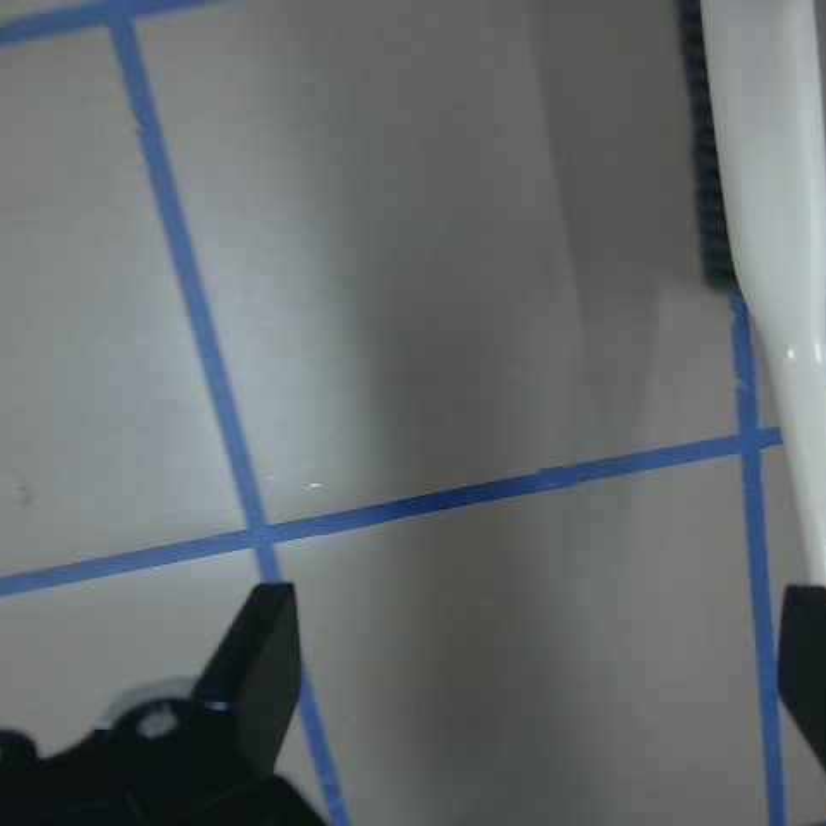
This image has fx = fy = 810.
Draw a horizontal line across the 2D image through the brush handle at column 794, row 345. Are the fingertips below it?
Yes.
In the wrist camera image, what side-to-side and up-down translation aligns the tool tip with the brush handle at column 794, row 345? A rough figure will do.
106 mm to the right, 31 mm up.
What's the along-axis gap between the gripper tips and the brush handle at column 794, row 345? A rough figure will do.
166 mm.
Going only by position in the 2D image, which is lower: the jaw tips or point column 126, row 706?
Point column 126, row 706.
